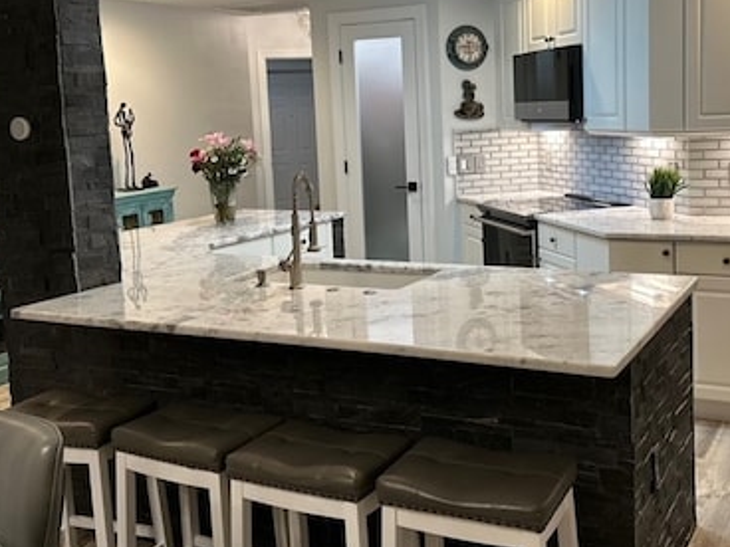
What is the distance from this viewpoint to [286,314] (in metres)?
2.64

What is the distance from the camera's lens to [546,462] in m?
2.15

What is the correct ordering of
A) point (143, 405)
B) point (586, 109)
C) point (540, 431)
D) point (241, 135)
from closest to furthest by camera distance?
point (540, 431) < point (143, 405) < point (586, 109) < point (241, 135)

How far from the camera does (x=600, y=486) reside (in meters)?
2.31

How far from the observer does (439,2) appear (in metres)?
5.50

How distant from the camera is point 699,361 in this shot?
3887 millimetres

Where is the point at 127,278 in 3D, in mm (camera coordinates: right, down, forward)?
(-928, 12, 3398)

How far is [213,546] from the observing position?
8.79 feet

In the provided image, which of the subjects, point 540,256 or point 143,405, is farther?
point 540,256

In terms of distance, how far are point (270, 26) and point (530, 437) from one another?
19.5 ft

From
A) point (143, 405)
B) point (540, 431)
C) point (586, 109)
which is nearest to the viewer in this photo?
point (540, 431)

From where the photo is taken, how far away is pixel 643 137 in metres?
4.47

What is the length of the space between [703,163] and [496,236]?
138 cm

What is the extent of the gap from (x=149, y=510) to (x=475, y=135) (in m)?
3.53

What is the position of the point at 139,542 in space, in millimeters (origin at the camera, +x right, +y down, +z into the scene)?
(-802, 956, 3193)

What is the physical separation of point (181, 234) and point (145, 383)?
1.68 meters

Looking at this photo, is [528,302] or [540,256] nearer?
[528,302]

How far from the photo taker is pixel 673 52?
154 inches

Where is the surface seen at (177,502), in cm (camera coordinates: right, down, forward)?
(-66, 81, 315)

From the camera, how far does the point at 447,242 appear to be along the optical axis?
5871 mm

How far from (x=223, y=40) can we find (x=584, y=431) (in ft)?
18.8

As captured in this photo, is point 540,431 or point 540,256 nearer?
point 540,431

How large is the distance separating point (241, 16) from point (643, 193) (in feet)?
13.7
